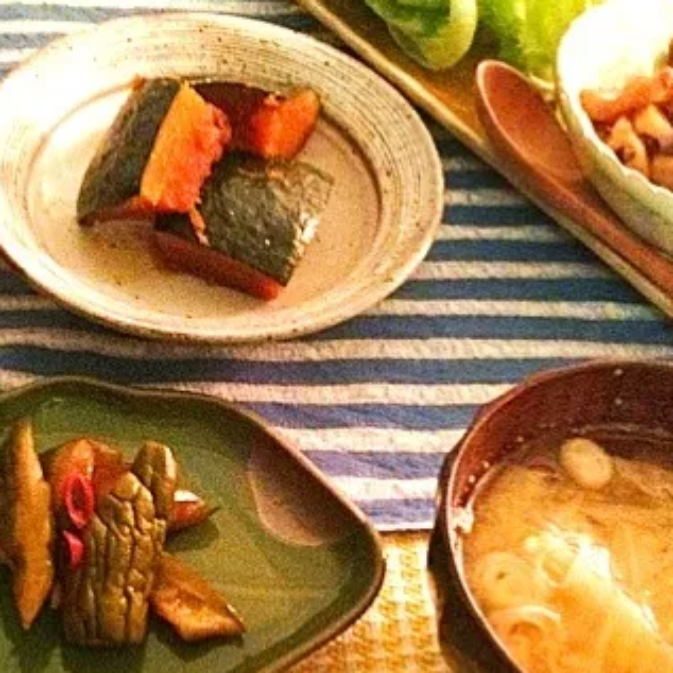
How far into the scene is the pickled eggplant slice at (26, 521), counting from the camera? No need to be exact. 494 mm
Is the gap between the camera and the simmered pumpkin piece at (247, 226) smaller than 270 mm? (yes/no) no
What is the direct line distance between the white ceramic plate at (119, 260) and the wooden ladle at (625, 247)? No need to be exact. 147 mm
Nearer to camera: the spot at (149, 593), or the wooden ladle at (625, 247)? the spot at (149, 593)
